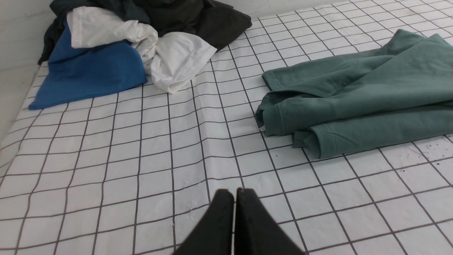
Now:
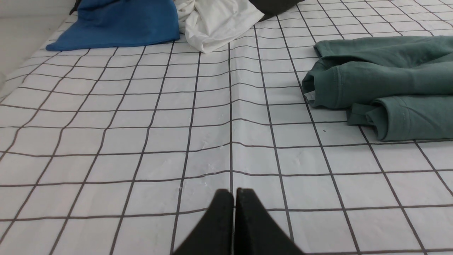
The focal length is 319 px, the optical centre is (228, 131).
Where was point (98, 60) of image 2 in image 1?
[79, 114]
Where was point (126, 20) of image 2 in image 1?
[96, 71]
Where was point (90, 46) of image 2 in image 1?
[69, 100]
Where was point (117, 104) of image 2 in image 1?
[106, 156]
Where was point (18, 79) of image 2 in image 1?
[14, 146]
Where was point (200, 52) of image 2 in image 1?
[167, 93]
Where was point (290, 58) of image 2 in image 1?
[244, 89]
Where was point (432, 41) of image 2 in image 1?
[351, 67]
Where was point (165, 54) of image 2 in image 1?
[137, 99]
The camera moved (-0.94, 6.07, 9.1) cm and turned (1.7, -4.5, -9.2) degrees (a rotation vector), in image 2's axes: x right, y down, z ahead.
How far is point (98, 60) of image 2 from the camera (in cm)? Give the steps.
Same point in image 1: (79, 114)
Lens distortion: small
Without the rotation = (79, 114) rotated by (-1.7, 4.5, 9.2) degrees = (112, 103)
Disparity in y = 103 - 60 = 43 px
Pixels from centre = 103 - 131 = -28 px
Depth = (focal length × move down - pixels from centre × move ahead) / disparity = (319 × 6.07 - (-28) × 9.1) / 43 = (1936.33 - (-254.8)) / 43 = 2191.13 / 43 = 51.0 cm
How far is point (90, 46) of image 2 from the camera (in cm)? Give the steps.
Same point in image 1: (69, 100)
Lens distortion: small
Without the rotation = (69, 100) rotated by (-1.7, 4.5, 9.2) degrees = (105, 88)
Disparity in y = 88 - 46 = 42 px
Pixels from centre = 88 - 131 = -43 px
Depth = (focal length × move down - pixels from centre × move ahead) / disparity = (319 × 6.07 - (-43) × 9.1) / 42 = (1936.33 - (-391.3)) / 42 = 2327.63 / 42 = 55.4 cm
